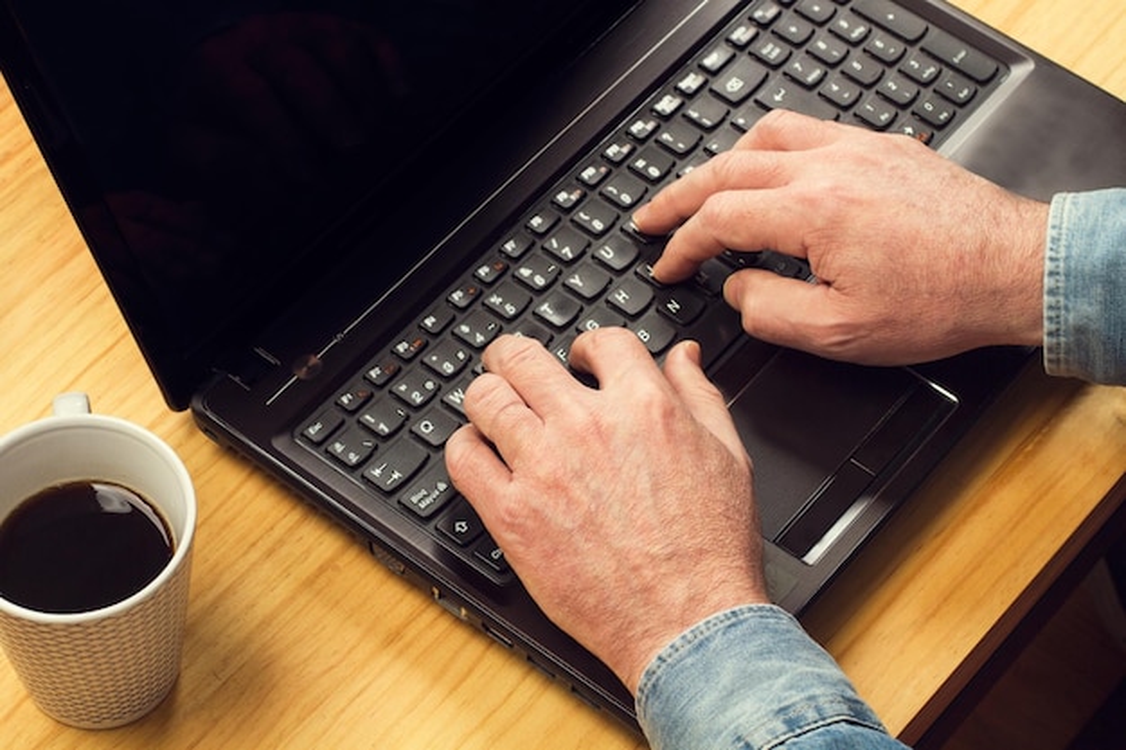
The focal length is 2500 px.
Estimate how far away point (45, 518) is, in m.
0.991
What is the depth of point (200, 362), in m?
1.059
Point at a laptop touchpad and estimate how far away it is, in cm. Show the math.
Position in the image: (826, 437)
Edges: (756, 493), (911, 373)
Span in the image = sqrt((911 - 756)**2 + (493 - 373)**2) = 196 px
Real span ~ 8.4 cm
Depth = focal length * real span / span in the image = 2500 * 8.4 / 196 = 107.1 cm
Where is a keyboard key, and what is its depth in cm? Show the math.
Position in the image: (961, 56)
Edges: (927, 36), (995, 74)
Span in the image = sqrt((995 - 927)**2 + (74 - 36)**2) = 78 px
Real span ~ 3.6 cm
Depth = focal length * real span / span in the image = 2500 * 3.6 / 78 = 115.4 cm
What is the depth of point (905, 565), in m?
1.065
